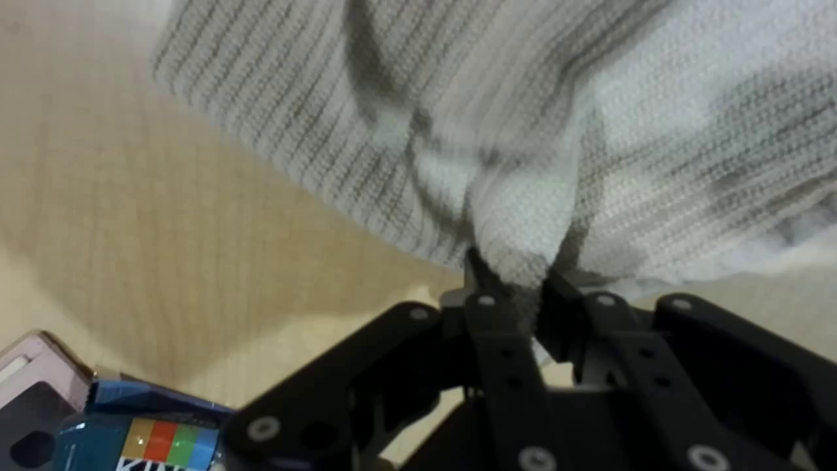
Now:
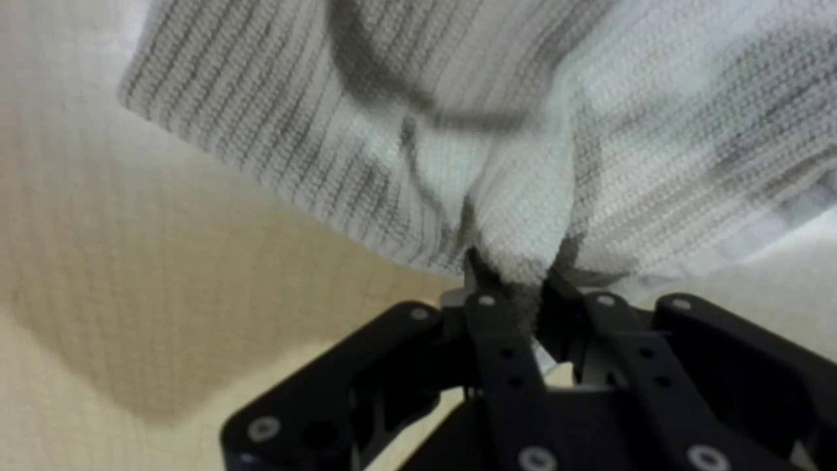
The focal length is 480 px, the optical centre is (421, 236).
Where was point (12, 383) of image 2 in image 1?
[110, 38]
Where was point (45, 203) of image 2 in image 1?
out of view
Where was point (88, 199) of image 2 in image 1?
out of view
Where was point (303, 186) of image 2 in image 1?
moved
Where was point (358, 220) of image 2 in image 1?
moved
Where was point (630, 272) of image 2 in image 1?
moved
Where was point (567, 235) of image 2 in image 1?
moved
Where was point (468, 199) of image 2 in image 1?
moved
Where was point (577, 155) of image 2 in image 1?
moved
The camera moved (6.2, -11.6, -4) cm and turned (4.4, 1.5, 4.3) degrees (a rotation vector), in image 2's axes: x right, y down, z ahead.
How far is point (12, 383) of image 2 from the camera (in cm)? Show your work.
Same point in image 1: (110, 38)
Lens distortion: small
With the camera's turn undone = (110, 38) rotated by (-4.4, -1.5, -4.3) degrees = (88, 101)
Shift in y = 101 - 383 = -282 px
Pixels from centre = 101 - 236 = -135 px
Depth = (focal length × move down - pixels from centre × move ahead) / shift = (480 × (-11.6) - (-135) × (-4)) / (-282) = (-5568 - 540) / (-282) = -6108 / (-282) = 21.7 cm
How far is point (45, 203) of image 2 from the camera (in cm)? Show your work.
Same point in image 1: out of view, so can't triangulate
Depth ≈ 18.8 cm
